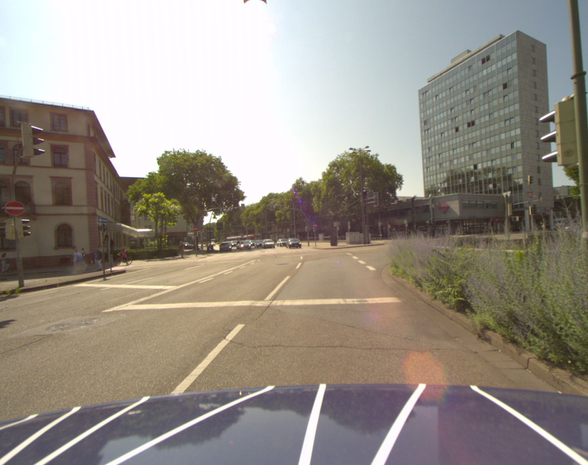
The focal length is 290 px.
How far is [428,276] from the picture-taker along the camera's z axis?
627 centimetres

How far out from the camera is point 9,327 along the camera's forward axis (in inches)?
285

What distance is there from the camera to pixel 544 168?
6208 centimetres

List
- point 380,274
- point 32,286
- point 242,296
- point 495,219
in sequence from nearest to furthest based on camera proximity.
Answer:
point 242,296 < point 380,274 < point 32,286 < point 495,219

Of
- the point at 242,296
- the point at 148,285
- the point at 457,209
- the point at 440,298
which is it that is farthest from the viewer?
the point at 457,209

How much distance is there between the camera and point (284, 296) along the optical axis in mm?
8294

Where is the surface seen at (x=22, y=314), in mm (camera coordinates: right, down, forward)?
(-7303, 2239, 8824)

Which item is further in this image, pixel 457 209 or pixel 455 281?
pixel 457 209

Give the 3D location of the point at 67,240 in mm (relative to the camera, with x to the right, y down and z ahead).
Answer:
(-22645, 864, 32522)

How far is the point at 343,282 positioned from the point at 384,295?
2.62 metres

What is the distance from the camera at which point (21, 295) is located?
42.7 ft

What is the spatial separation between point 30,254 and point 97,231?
555cm

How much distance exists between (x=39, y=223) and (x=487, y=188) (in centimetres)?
8112

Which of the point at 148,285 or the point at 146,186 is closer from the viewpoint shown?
the point at 148,285

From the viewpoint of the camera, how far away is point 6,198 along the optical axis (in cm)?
3085

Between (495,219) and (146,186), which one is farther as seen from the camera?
(495,219)

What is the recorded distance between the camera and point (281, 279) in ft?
37.4

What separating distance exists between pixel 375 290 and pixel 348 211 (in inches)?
2474

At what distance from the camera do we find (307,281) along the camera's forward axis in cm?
1067

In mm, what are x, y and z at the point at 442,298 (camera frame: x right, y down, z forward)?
(3088, 1355, 5746)

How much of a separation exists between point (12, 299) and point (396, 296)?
14162 millimetres

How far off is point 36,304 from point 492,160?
266ft

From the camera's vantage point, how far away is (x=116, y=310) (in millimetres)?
7969
